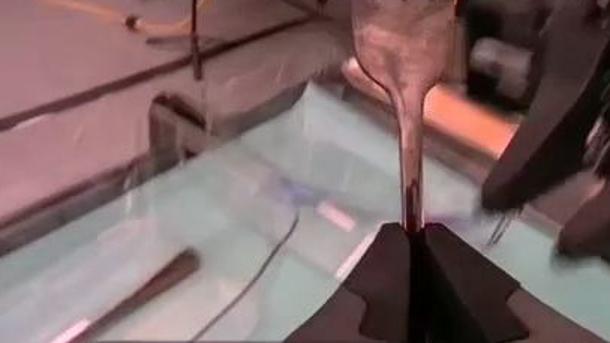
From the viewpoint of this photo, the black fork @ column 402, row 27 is 111 mm away.
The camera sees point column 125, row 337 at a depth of 342 mm.
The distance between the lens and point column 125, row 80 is 2128 mm.
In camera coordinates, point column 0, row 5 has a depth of 2454 mm.
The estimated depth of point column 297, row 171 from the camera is 496 mm.
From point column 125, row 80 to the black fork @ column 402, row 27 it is 2186 mm.
